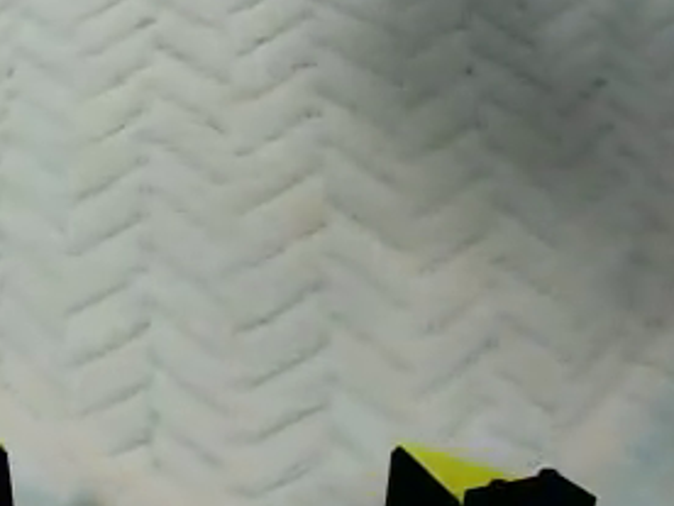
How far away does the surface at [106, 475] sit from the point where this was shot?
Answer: Its depth is about 0.13 m.
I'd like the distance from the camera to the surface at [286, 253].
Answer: 0.14 m.
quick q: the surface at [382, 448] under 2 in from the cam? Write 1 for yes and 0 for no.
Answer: 0
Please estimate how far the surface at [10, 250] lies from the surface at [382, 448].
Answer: Just about 0.13 m.
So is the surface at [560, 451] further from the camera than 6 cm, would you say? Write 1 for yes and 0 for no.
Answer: 1
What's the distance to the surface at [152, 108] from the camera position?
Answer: Roughly 0.14 m from the viewpoint.
